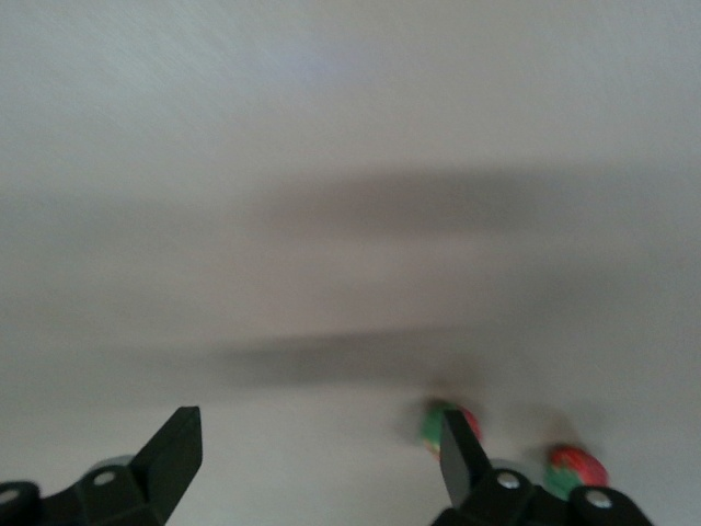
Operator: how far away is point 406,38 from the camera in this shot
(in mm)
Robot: I'd estimate 179 millimeters.
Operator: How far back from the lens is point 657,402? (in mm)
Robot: Approximately 241 millimeters.
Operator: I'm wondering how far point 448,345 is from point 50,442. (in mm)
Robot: Best guess: 231 millimeters.
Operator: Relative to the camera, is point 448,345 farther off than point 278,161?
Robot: yep
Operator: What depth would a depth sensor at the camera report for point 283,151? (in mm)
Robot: I'd say 193 millimeters.
